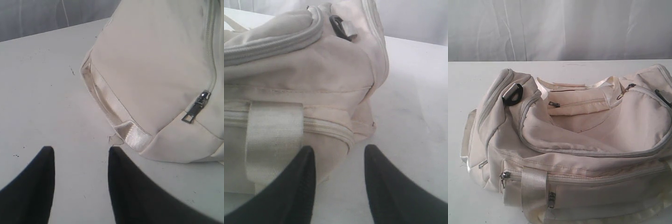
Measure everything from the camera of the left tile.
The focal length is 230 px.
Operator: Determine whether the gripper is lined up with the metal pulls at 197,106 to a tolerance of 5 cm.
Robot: no
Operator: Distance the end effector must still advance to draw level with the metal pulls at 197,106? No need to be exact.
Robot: 5 in in the pointing direction.
